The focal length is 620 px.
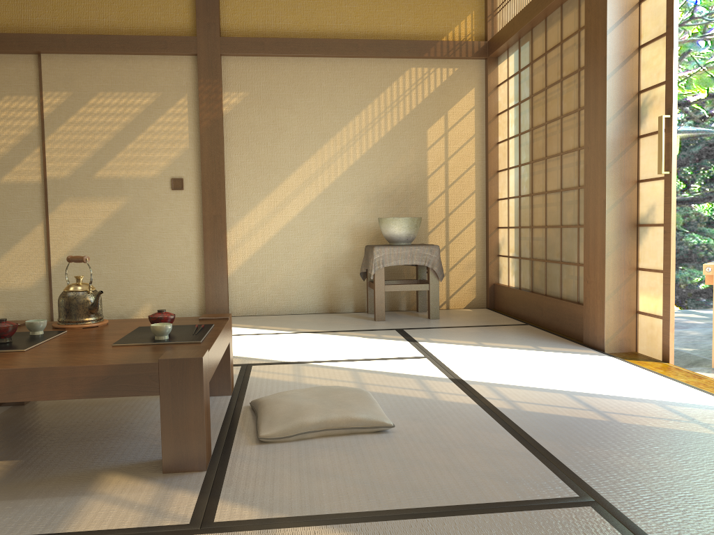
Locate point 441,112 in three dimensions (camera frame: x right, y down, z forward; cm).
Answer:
(75, -138, 550)

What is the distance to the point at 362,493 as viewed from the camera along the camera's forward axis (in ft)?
5.57

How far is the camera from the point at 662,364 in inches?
127

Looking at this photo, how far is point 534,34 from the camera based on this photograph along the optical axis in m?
4.66

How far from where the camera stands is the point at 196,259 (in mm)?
5336

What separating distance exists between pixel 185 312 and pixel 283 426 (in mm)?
3443

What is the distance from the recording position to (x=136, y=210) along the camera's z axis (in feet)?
17.2

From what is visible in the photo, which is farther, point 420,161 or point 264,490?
point 420,161

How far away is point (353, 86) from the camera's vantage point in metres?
5.40

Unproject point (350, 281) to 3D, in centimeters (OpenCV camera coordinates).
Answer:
(-6, 12, 549)

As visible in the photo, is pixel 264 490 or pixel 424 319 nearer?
pixel 264 490

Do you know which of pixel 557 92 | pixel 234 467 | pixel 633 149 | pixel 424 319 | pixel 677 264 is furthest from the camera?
pixel 677 264

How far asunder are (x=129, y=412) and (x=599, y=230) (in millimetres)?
2684

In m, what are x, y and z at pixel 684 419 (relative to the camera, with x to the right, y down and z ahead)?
(1.22, 0.56, 2.30)

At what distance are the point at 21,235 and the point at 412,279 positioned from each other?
10.9 ft

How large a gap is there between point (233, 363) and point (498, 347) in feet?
5.15

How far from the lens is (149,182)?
525 cm

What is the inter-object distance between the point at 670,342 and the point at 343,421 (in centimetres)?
202

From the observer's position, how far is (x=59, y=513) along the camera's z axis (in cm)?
161

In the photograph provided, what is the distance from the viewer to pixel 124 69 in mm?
5175

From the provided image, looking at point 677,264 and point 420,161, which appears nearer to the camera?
point 420,161

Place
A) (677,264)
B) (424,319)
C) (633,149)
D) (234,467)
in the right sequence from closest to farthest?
1. (234,467)
2. (633,149)
3. (424,319)
4. (677,264)

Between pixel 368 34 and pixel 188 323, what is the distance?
12.0 feet
